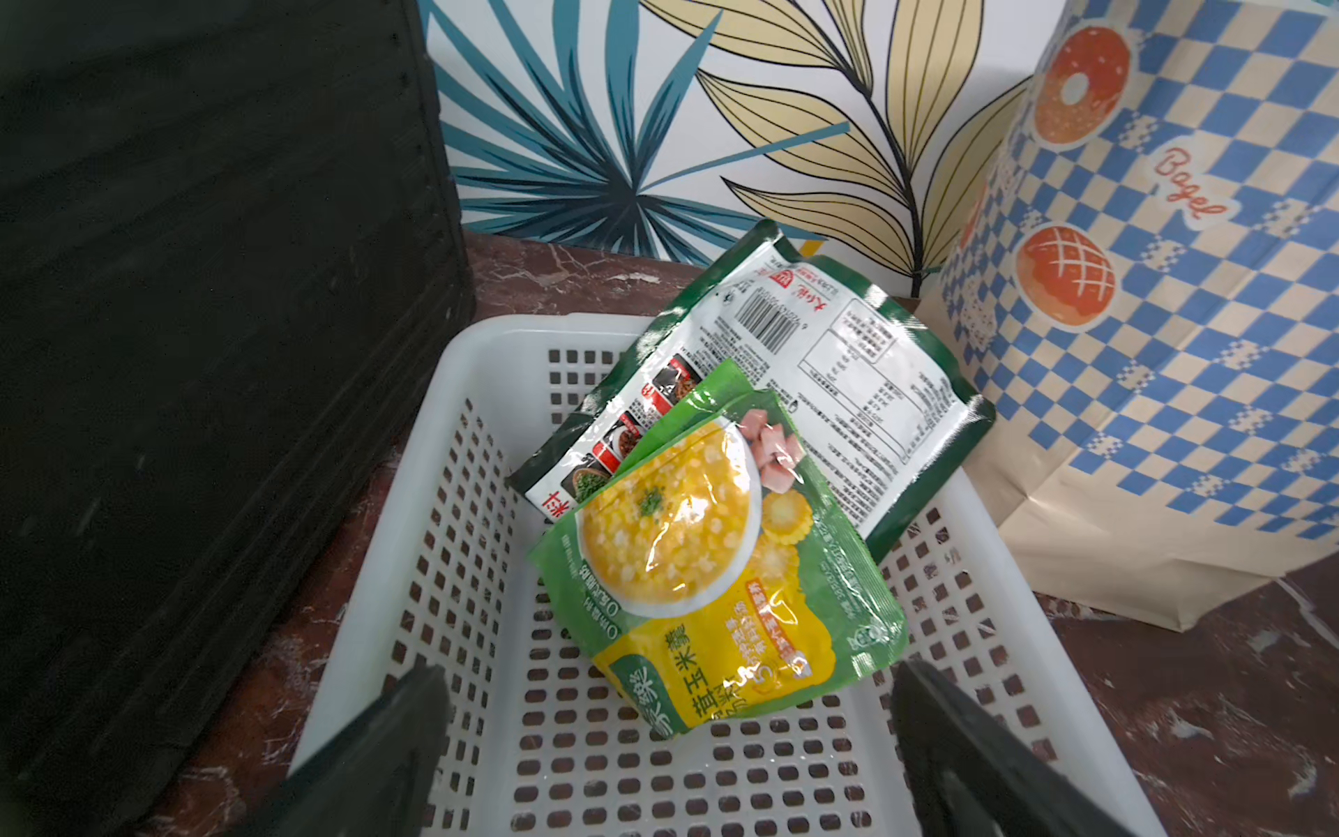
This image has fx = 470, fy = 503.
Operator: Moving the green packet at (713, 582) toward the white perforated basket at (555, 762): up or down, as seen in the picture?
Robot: Down.
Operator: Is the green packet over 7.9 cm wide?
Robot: Yes.
